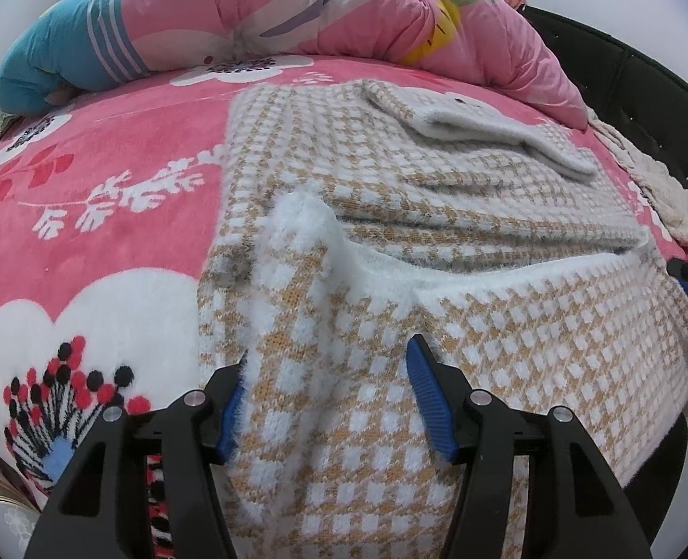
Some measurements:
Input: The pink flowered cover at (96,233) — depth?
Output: Roughly 13.8 cm.
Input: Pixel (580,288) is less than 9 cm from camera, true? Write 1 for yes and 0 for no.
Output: 0
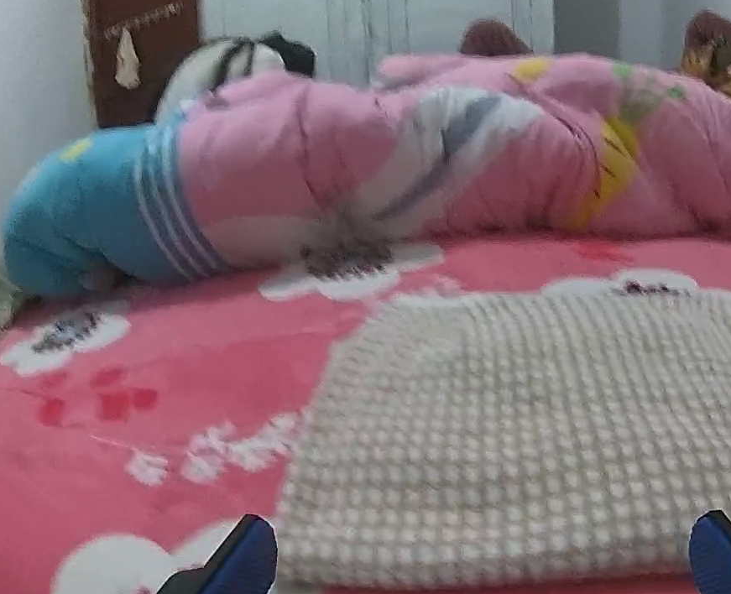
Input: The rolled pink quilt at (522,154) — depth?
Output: Roughly 68.0 cm.
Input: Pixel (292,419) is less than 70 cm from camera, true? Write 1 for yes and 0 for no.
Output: 1
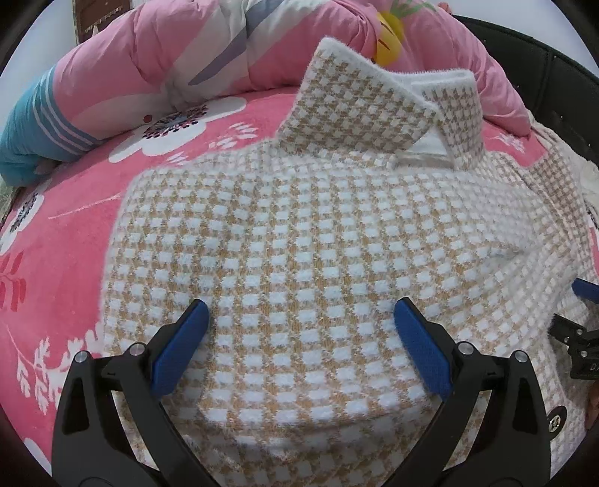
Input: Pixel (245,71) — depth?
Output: Roughly 31.1 cm.
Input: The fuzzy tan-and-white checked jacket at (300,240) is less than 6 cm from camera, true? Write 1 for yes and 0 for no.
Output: 0
